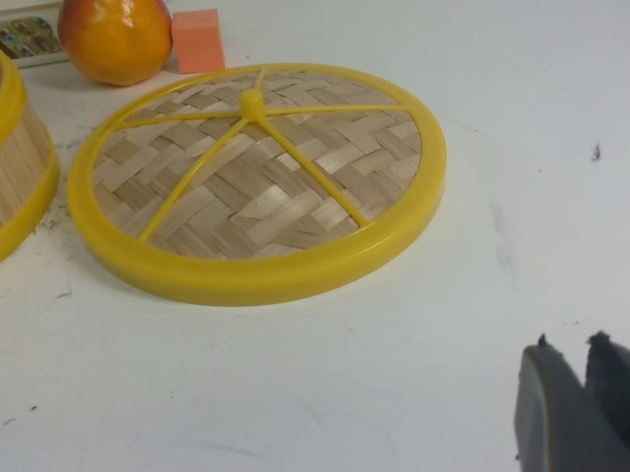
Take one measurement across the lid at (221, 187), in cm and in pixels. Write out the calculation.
Real span ≈ 21.1 cm
Edges: (68, 201), (445, 168)
Span in the image = √((445 − 68)² + (201 − 168)²) = 378 px
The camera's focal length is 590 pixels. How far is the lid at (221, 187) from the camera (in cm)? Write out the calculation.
Depth = focal length × real span / span in the image = 590 × 21.1 / 378 = 32.9 cm
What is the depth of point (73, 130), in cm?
42.4
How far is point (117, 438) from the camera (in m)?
0.24
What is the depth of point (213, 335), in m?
0.28
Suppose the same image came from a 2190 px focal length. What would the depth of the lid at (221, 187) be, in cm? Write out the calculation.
Depth = focal length × real span / span in the image = 2190 × 21.1 / 378 = 122.2 cm
